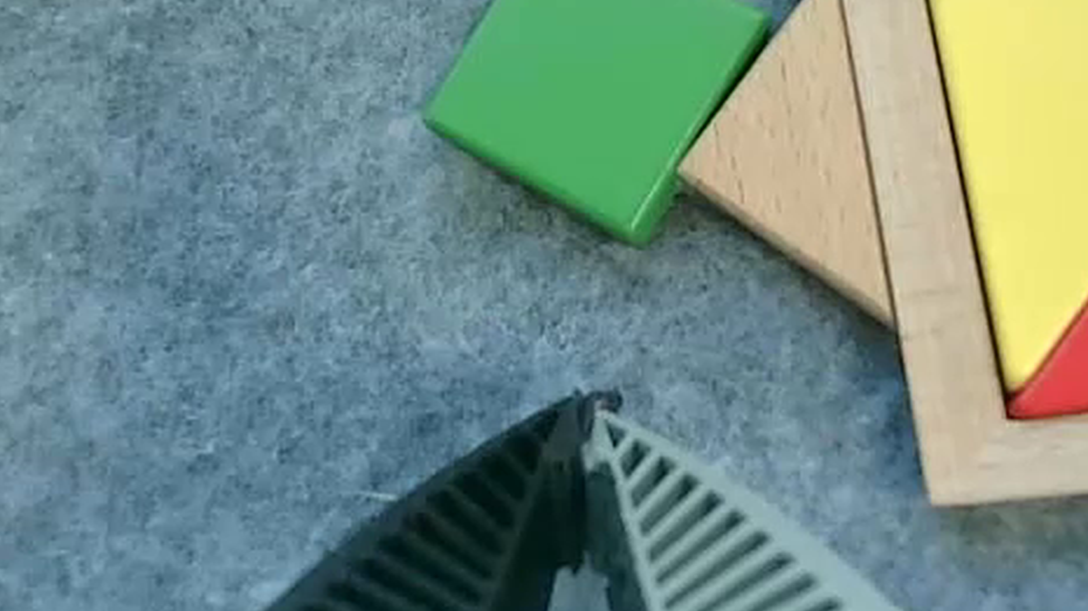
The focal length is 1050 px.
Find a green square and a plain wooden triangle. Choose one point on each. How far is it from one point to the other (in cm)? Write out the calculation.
Green square: pixel (595, 69), depth ≈ 14.5 cm
Plain wooden triangle: pixel (801, 155), depth ≈ 13.7 cm
Gap in the image plane ≈ 3.0 cm
Depth gap = 14.5 - 13.7 = 0.8 cm
Total distance = sqrt(gap in the image plane^2 + depth gap^2) = sqrt(3.0^2 + 0.8^2) = 3.1 cm
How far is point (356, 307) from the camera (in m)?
0.160
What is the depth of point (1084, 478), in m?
0.121
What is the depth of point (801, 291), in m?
0.144
